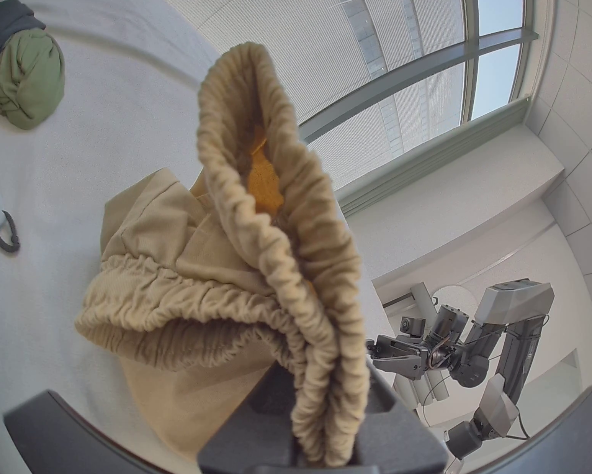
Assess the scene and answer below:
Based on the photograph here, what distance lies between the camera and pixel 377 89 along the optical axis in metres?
1.089

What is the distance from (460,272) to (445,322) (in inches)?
97.38

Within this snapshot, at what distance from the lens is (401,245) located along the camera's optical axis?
181.2 cm

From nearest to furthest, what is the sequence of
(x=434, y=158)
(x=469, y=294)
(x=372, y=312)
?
(x=372, y=312)
(x=434, y=158)
(x=469, y=294)

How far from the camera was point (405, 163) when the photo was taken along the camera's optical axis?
1.577 meters

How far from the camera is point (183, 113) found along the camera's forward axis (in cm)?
30.0

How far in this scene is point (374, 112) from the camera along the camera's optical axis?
1.255m

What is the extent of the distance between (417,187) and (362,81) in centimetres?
124.0

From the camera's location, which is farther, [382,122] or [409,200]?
[409,200]

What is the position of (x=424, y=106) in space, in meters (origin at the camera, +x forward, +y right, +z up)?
(1.262, 1.062, 1.115)

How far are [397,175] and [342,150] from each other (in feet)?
2.094

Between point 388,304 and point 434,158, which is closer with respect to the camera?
point 434,158

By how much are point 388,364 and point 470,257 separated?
2.676 meters

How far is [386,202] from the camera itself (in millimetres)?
1971

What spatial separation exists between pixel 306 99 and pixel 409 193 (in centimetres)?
140.8

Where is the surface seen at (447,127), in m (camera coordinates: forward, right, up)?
(1.520, 1.538, 1.142)

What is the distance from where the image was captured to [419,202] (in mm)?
1799

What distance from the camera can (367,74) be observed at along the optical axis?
1.071 m

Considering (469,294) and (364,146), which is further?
(469,294)

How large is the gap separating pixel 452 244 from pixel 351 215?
3.786 ft

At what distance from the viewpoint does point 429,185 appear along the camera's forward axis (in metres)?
1.771

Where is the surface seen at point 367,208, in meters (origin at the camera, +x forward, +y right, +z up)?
(2.064, 0.774, 0.313)

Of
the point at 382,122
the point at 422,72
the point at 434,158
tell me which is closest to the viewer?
the point at 422,72
